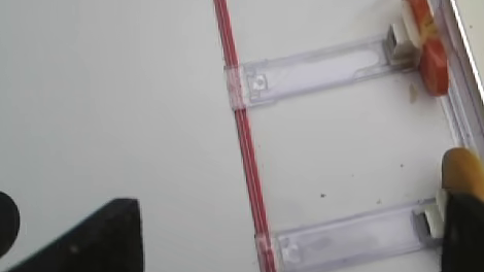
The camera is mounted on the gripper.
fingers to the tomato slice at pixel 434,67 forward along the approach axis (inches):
9
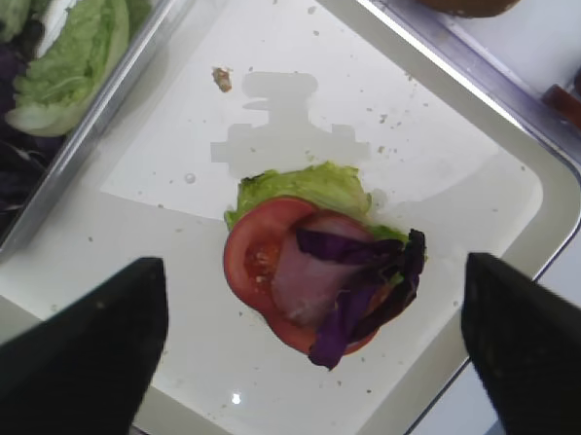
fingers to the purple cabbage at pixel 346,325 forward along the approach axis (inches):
3
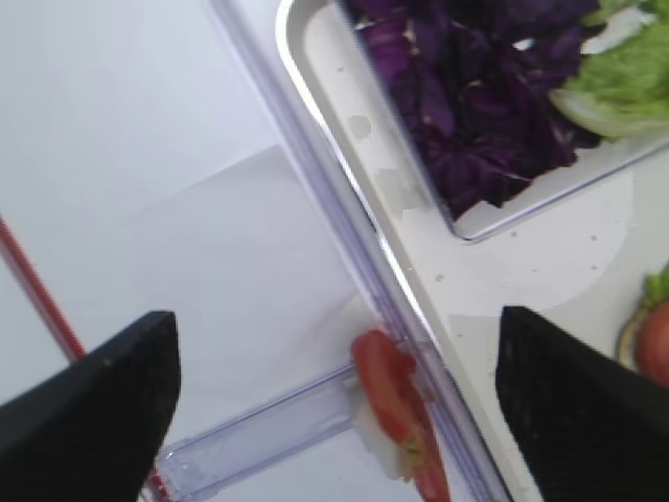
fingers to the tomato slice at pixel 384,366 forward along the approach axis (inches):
4
